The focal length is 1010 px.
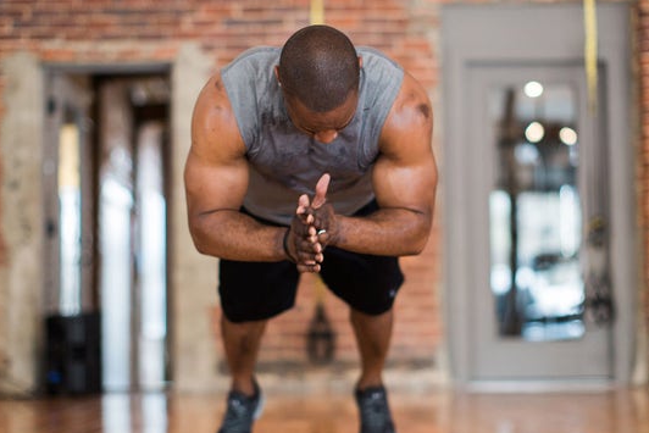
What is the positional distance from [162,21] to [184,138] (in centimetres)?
72

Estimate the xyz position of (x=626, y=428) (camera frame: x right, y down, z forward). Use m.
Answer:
(1.03, 0.72, 3.45)

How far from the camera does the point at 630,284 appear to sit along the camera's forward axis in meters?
5.95

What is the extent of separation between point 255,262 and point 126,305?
23.9ft

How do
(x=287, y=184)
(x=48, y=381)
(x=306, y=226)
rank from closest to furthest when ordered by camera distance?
1. (x=306, y=226)
2. (x=287, y=184)
3. (x=48, y=381)

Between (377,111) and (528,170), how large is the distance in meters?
3.93

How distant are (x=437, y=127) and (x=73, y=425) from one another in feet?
9.59

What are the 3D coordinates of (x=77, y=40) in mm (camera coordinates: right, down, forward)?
(-1449, -1030, 5945)

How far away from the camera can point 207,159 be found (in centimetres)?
233

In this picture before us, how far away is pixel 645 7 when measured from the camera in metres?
5.85

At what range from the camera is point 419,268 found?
5813 millimetres

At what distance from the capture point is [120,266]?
9.83 m

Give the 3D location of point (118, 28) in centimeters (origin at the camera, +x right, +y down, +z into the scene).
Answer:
(-121, -110, 595)

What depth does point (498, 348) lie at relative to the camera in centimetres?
598

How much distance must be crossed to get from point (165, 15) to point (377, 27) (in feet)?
4.08

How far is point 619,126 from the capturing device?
601cm

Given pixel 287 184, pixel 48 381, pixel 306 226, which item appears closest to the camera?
pixel 306 226

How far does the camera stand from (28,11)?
234 inches

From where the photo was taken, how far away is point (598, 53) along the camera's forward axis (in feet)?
19.8

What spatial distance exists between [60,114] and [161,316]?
5.53 m

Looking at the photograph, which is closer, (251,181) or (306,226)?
(306,226)

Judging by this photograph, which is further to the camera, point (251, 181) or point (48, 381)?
point (48, 381)

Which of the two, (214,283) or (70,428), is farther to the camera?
(214,283)
